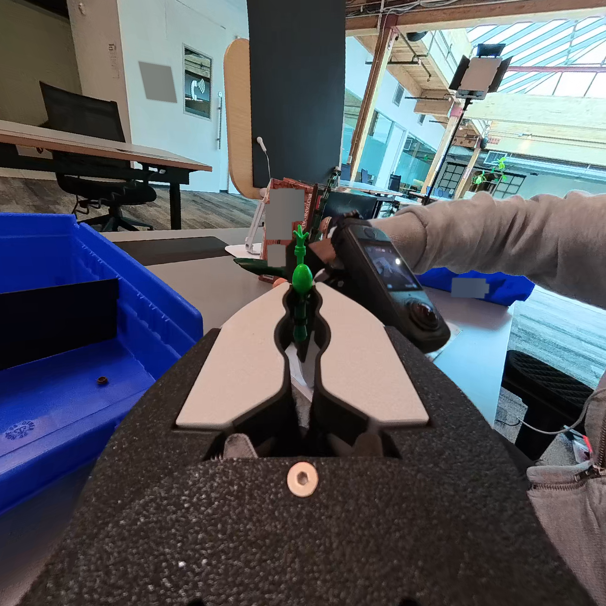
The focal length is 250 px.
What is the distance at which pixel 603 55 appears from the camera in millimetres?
3809

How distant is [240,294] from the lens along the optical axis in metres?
0.448

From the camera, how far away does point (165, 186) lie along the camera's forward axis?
4660 millimetres

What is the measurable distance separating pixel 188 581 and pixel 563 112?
725.5cm

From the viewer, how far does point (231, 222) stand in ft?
11.315

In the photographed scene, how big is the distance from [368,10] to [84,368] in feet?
18.893

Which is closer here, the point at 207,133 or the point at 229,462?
the point at 229,462

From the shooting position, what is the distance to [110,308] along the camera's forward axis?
0.893 feet

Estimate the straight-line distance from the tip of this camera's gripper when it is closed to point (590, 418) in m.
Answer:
0.344

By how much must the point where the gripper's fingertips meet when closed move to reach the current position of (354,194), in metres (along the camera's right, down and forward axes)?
(0.107, -0.218, 0.386)

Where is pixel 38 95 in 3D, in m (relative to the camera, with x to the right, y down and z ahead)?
(-4.073, -3.185, 3.908)

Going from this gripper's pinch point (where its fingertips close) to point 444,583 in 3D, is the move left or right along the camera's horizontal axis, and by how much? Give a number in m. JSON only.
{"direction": "right", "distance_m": 0.021}

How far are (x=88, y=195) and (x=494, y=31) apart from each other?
238.35 inches

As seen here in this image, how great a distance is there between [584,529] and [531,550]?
0.341 meters

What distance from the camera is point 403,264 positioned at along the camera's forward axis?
0.647 ft

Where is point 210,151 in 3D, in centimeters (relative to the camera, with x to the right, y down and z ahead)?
(-165.3, -271.3, 456.8)

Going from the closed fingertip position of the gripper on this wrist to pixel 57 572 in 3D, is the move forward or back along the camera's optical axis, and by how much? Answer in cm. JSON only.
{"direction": "back", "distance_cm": 10.2}

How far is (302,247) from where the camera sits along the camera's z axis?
0.121m

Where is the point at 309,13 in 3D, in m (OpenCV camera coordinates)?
(0.013, -0.555, 0.488)

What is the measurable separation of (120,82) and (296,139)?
4.771 meters

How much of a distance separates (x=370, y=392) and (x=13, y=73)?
6.521 metres

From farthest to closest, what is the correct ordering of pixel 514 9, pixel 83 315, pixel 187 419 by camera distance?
pixel 514 9
pixel 83 315
pixel 187 419

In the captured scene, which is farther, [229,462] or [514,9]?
[514,9]

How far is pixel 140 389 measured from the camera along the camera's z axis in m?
0.243

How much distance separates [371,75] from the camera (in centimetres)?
406.1

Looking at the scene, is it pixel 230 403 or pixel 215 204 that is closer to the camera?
pixel 230 403

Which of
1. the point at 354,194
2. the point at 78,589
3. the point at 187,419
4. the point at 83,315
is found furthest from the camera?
the point at 354,194
